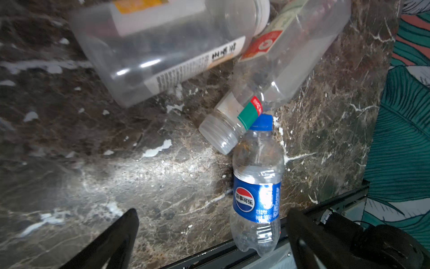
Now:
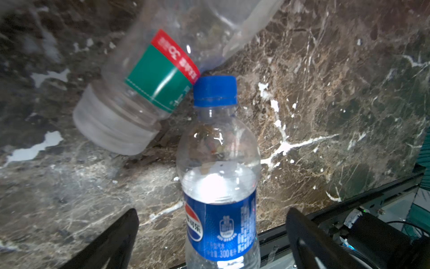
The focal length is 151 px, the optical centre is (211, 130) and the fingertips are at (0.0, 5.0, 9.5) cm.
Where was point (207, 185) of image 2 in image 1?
[256, 175]
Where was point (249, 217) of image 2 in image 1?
[277, 196]
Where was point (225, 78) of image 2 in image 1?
[268, 116]
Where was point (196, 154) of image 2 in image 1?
[248, 156]
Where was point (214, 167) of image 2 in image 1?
[260, 164]
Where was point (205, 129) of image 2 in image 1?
[254, 142]
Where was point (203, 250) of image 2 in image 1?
[253, 217]
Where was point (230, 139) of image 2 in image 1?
[268, 149]
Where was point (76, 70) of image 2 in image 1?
[187, 105]
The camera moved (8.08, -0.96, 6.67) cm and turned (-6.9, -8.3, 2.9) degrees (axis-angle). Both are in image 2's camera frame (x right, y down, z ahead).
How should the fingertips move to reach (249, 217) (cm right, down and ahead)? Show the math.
Same point in image 1: (277, 196)
Lens distortion: small
Corrected for the turn = (277, 196) rotated by (6.9, 8.3, -2.9) degrees = (304, 175)
Shift in x = 304 − 249 = 55 px
Pixels from centre = 304 − 211 = 93 px
Depth = (focal length × move right − pixels from centre × move ahead) ÷ shift = (151 × 8.08 − 93 × 6.67) ÷ 55 = (1220.08 − 620.31) ÷ 55 = 599.77 ÷ 55 = 10.9 cm
Right of the camera ≈ 2.7 cm
Down from the camera ≈ 5.9 cm
From the fingertips = (right, down, depth) − fingertips = (2.7, 5.9, 10.9) − (0.0, 5.0, 9.5) = (2.7, 0.9, 1.4) cm
Between the fingers? maybe
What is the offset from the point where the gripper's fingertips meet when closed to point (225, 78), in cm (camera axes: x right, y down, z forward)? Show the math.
Same point in image 1: (268, 116)
Lens distortion: small
Corrected for the turn = (268, 116) rotated by (6.9, 8.3, -2.9) degrees = (295, 92)
Shift in x = 295 − 225 = 70 px
Pixels from centre = 295 − 211 = 84 px
Depth = (focal length × move right − pixels from centre × move ahead) ÷ shift = (151 × 8.08 − 84 × 6.67) ÷ 70 = (1220.08 − 560.28) ÷ 70 = 659.8 ÷ 70 = 9.4 cm
Right of the camera ≈ 0.9 cm
Down from the camera ≈ -3.0 cm
From the fingertips = (right, down, depth) − fingertips = (0.9, -3.0, 9.4) − (0.0, 5.0, 9.5) = (0.9, -8.0, -0.1) cm
Between the fingers? no
